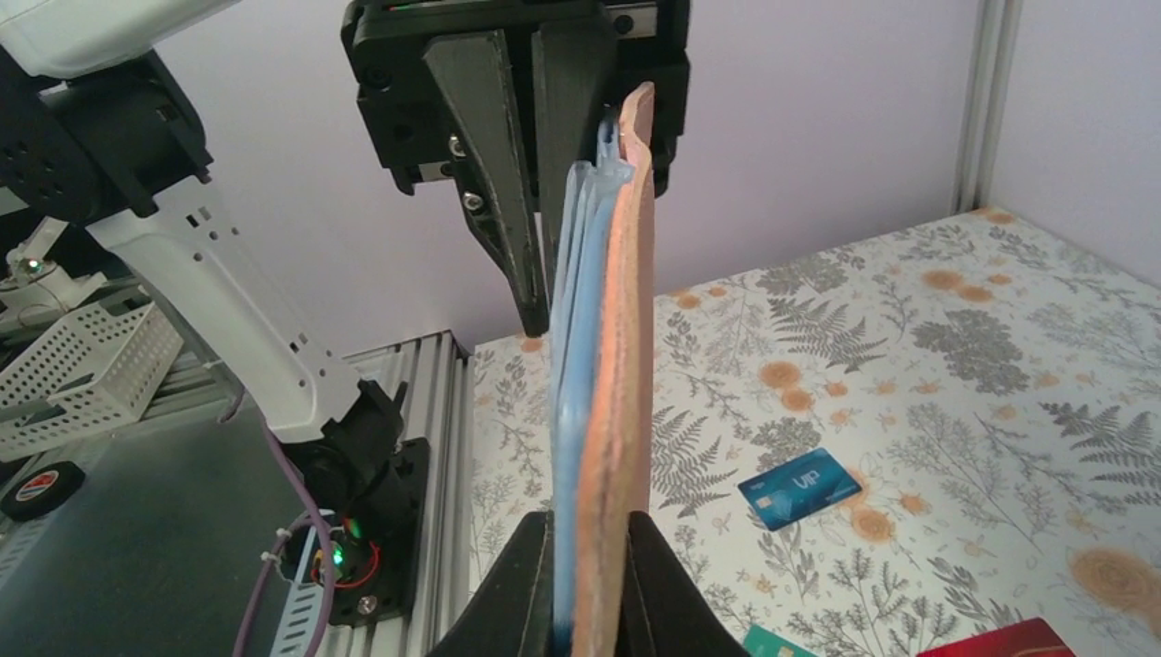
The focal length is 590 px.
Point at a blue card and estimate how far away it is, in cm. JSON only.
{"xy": [808, 482], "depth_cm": 48.9}
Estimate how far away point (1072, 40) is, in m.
0.598
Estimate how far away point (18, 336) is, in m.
1.061
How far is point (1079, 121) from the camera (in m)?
0.615
